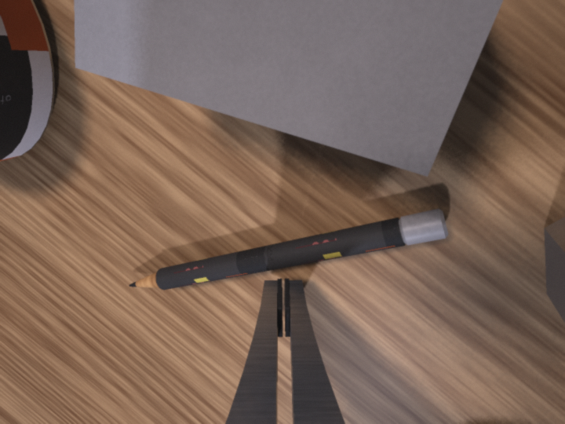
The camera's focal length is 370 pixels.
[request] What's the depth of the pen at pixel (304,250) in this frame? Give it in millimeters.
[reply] 124 millimeters
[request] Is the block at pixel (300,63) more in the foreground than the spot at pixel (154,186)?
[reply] Yes
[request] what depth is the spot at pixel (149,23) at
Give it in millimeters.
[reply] 74 millimeters
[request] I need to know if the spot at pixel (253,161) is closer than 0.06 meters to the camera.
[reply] No
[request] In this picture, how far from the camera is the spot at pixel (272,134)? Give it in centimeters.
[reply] 12.2 centimeters
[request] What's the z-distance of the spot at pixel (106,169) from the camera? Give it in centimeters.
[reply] 14.8 centimeters
